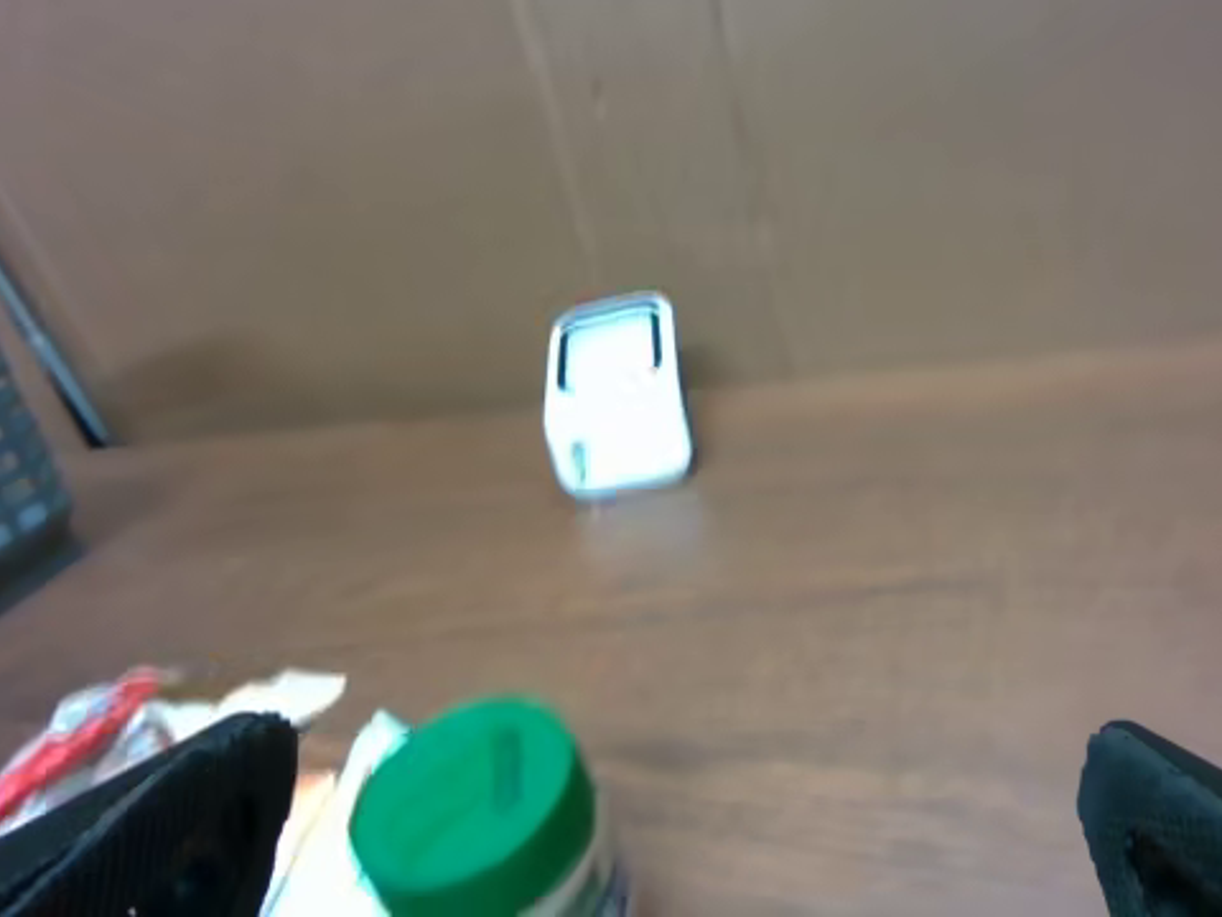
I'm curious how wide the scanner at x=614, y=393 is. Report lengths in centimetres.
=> Roughly 9.3cm
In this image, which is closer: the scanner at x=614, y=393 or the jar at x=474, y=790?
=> The jar
